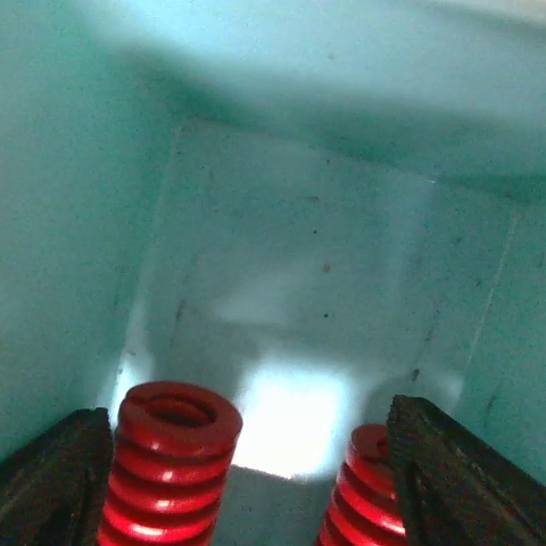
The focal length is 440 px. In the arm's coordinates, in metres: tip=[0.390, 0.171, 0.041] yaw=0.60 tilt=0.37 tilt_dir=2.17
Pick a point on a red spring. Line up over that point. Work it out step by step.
Red spring: pixel (178, 432)
Going straight down, the gripper lands at: (241, 409)
Gap right in the image ~ -0.014 m
Gap up in the image ~ 0.000 m
Image right, in the arm's axes = (cos(yaw), sin(yaw)) = (cos(0.60), sin(0.60)) = (0.825, 0.565)
Image up, in the arm's axes = (-sin(yaw), cos(yaw)) = (-0.565, 0.825)
Move = gap right * image right + gap up * image up = -0.014 * (0.825, 0.565) + 0.000 * (-0.565, 0.825) = (-0.012, -0.008) m
Goal = tip + move = (0.390, 0.171) + (-0.012, -0.008) = (0.378, 0.163) m
Length of the move = sqrt((-0.012)**2 + (-0.008)**2) = 0.014 m
Lined up before the move (within 0.02 m)? 0.014 < 0.02, so yes
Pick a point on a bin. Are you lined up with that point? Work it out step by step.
Bin: pixel (312, 211)
Going straight down, the gripper lands at: (241, 409)
Gap right in the image ~ 0.019 m
Gap up in the image ~ 0.047 m
Image right, in the arm's axes = (cos(yaw), sin(yaw)) = (cos(0.60), sin(0.60)) = (0.825, 0.565)
Image up, in the arm's axes = (-sin(yaw), cos(yaw)) = (-0.565, 0.825)
Move = gap right * image right + gap up * image up = 0.019 * (0.825, 0.565) + 0.047 * (-0.565, 0.825) = (-0.011, 0.050) m
Goal = tip + move = (0.390, 0.171) + (-0.011, 0.050) = (0.379, 0.221) m
Length of the move = sqrt((-0.011)**2 + 0.050**2) = 0.051 m
Lined up (within 0.02 m)? 0.051 >= 0.02, so no
